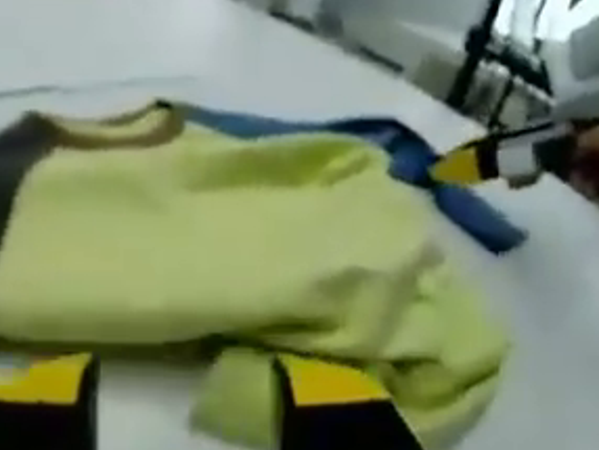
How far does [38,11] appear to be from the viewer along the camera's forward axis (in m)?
0.485

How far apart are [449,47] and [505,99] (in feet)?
1.199

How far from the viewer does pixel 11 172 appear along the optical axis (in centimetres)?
21.4

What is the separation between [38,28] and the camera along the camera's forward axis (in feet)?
1.421

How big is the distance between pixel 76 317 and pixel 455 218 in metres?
0.322

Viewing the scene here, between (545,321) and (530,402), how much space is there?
0.095 m

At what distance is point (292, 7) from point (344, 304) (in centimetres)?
405.7

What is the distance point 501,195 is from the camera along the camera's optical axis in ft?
1.586

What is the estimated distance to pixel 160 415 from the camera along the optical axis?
0.150 metres

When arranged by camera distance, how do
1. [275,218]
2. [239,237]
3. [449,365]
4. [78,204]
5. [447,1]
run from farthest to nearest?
[447,1] > [275,218] > [239,237] > [78,204] > [449,365]

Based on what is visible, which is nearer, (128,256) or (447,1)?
(128,256)

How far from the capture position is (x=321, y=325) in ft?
0.575

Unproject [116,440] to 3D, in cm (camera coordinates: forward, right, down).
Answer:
(13.6, -5.9, 7.9)

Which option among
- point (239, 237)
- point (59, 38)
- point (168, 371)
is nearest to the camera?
point (168, 371)

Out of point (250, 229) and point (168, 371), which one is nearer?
point (168, 371)

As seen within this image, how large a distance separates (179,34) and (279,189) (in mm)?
393

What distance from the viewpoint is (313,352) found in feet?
0.566

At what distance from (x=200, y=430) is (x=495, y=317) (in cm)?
22.0

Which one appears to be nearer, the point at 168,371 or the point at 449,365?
the point at 168,371

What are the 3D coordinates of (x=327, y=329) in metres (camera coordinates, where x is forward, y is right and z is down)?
(0.176, 0.013, 0.042)

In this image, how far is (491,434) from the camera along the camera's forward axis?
0.203m

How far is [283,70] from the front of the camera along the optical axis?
0.579 meters

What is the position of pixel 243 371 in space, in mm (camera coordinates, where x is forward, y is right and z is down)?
(161, -19, 55)
